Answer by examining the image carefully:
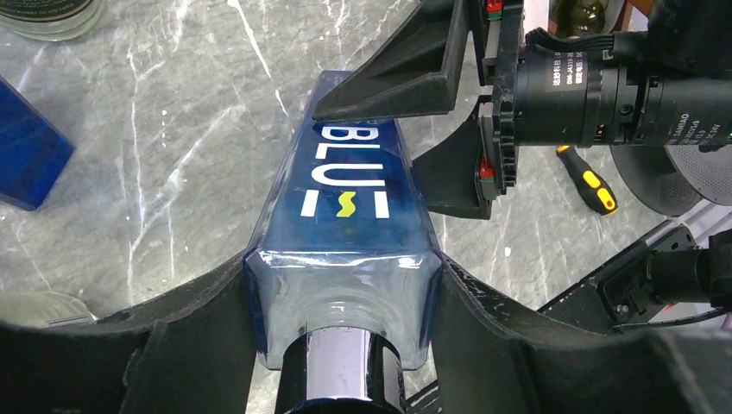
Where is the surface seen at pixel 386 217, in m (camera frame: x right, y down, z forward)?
(0.007, 0.003, 0.131)

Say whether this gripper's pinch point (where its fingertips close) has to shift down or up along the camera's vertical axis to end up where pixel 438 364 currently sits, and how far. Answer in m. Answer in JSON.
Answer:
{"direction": "down", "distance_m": 0.033}

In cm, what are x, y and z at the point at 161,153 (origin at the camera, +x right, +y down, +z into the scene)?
(-17.2, -4.7, 31.3)

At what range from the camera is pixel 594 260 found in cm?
45.7

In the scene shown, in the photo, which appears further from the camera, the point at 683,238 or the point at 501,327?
the point at 683,238

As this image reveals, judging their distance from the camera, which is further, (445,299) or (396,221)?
(396,221)

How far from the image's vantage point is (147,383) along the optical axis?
6.2cm

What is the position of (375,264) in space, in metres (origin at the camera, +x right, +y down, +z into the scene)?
(0.003, 0.017, 0.114)

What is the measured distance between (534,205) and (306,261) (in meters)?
0.396

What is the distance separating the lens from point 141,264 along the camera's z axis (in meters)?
0.292

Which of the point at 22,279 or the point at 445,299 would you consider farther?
the point at 22,279

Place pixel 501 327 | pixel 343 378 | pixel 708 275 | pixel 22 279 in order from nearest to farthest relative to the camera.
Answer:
pixel 501 327 → pixel 343 378 → pixel 22 279 → pixel 708 275

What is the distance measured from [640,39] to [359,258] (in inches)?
6.85

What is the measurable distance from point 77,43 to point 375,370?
1.206 ft

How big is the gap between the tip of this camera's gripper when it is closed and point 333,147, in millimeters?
59

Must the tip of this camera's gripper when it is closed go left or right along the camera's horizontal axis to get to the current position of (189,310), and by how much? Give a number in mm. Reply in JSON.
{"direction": "left", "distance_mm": 32}

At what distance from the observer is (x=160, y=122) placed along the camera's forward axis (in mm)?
318

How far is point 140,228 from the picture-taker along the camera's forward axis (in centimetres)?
29.6

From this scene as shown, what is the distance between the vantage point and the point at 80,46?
0.308m

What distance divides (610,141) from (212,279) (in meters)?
0.200

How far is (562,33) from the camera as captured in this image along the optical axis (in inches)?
18.88

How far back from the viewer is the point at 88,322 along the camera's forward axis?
244mm

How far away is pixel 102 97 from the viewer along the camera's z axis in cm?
30.6

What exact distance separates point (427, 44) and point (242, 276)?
14.8cm

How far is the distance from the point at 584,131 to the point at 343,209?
14.0cm

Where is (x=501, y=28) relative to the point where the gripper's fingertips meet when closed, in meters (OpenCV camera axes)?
(0.078, -0.113, 0.046)

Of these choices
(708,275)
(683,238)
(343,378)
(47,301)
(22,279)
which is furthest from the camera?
(683,238)
